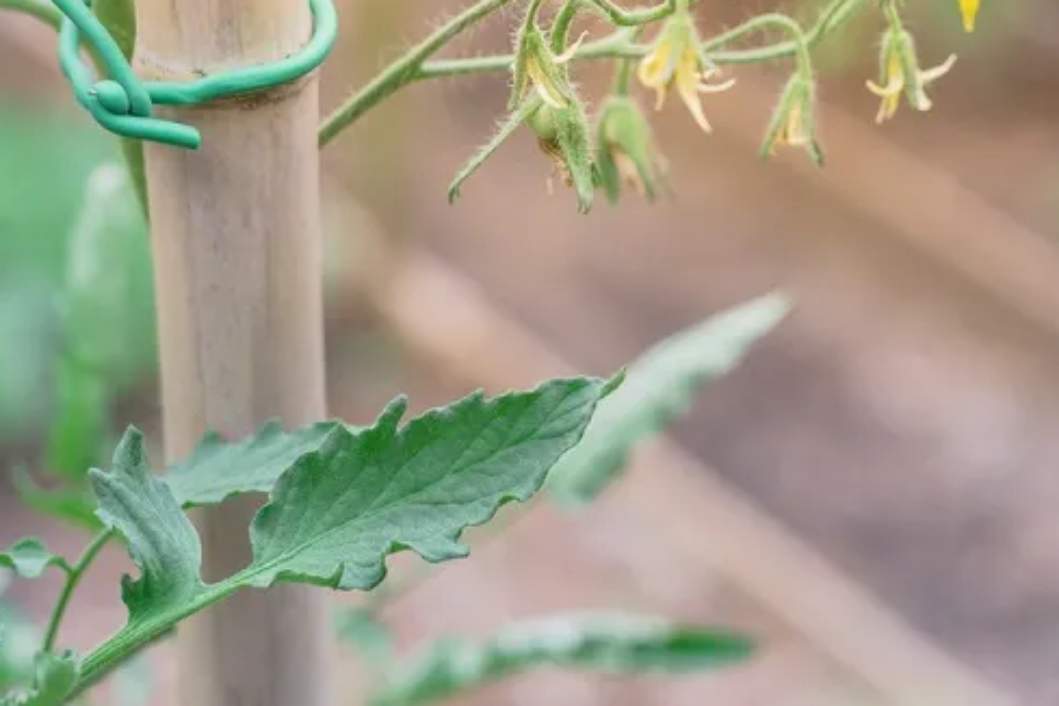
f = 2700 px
<question>I'm about to grab the unopened flower bud at 626,150. How wide is it, in centimeters?</question>
<answer>0.9 centimetres.</answer>
<question>What distance is the unopened flower bud at 626,150 from the camera at, in centimeters?</question>
<answer>39.1 centimetres.</answer>
<question>What is the distance between the camera and the tomato leaf at 661,393, in centimeters?</question>
<answer>43.6 centimetres.</answer>
<question>how long the unopened flower bud at 626,150 in real life
Answer in centimeters.</question>
<answer>1.6 centimetres.</answer>
